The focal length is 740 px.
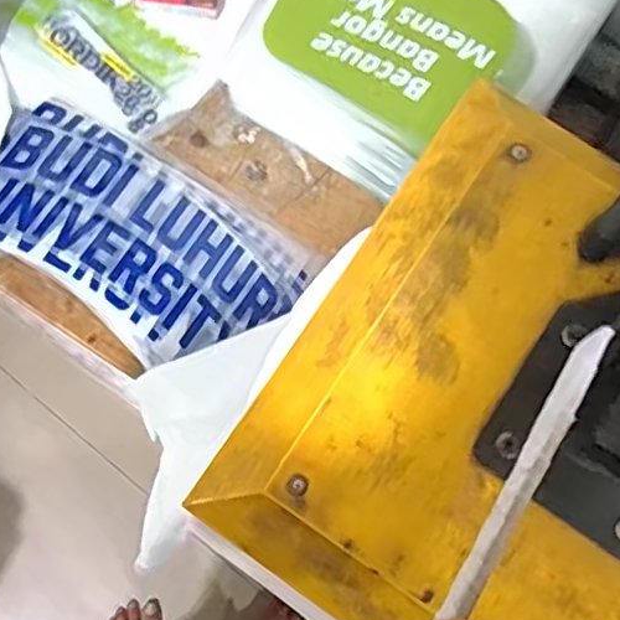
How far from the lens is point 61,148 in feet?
2.257

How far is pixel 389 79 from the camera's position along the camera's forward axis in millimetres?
647

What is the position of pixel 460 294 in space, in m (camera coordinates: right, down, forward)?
(0.100, -0.010, 0.504)

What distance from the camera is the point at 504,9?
66.2 cm

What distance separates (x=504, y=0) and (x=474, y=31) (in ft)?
0.120

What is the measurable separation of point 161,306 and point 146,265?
4.2 cm

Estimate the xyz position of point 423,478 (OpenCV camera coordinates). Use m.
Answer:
(0.072, 0.107, 0.476)

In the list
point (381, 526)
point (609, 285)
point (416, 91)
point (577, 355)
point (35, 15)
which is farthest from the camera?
point (35, 15)

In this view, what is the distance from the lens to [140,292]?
670 mm

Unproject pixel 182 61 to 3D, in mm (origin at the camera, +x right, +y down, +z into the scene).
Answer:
(-128, -251, 737)

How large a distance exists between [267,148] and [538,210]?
0.972 feet

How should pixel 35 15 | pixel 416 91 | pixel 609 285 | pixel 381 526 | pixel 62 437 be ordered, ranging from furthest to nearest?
pixel 62 437 > pixel 35 15 > pixel 416 91 > pixel 609 285 > pixel 381 526

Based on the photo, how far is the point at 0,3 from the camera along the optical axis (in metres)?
0.731

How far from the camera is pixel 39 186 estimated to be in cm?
68.0

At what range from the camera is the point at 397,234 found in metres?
0.522

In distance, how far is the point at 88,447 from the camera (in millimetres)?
1351

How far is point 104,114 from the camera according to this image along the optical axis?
0.703 meters

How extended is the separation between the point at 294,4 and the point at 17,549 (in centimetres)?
109.8

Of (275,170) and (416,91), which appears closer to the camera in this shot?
(416,91)

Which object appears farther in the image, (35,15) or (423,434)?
(35,15)

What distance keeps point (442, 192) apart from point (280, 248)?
218 millimetres

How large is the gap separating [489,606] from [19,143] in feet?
1.855
